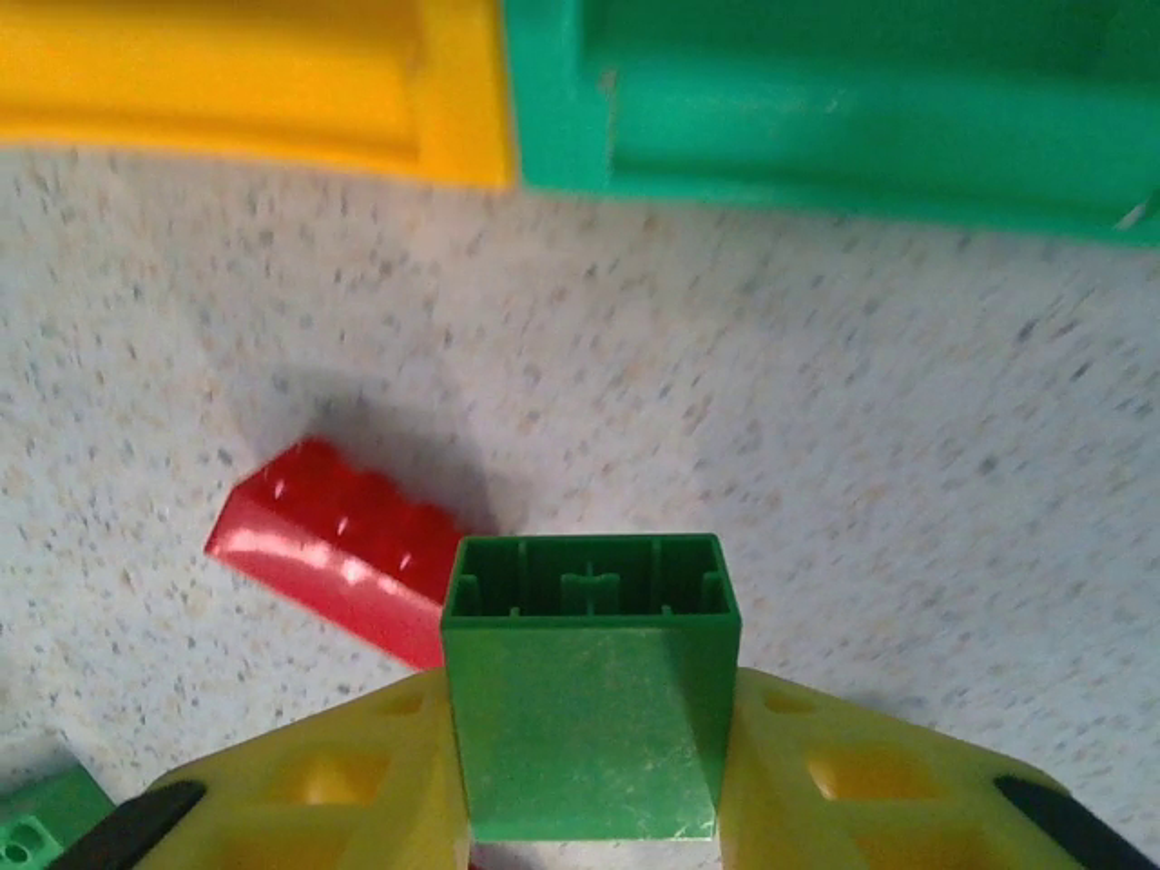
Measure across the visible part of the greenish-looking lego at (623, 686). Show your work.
Physical size ≈ 3.1 cm
Opposite edges: (449, 690), (732, 685)
Size in pixels = sqrt((732 - 449)^2 + (690 - 685)^2) = 283 px
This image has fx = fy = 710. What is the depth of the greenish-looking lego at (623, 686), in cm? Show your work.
Depth = focal length * physical size / size in pixels = 710 * 3.1 / 283 = 7.8 cm
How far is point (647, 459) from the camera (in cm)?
17.4
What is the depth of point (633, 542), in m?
0.084
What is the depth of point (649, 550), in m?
0.084
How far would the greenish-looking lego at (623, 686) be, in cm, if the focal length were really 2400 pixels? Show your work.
Depth = focal length * physical size / size in pixels = 2400 * 3.1 / 283 = 26.3 cm
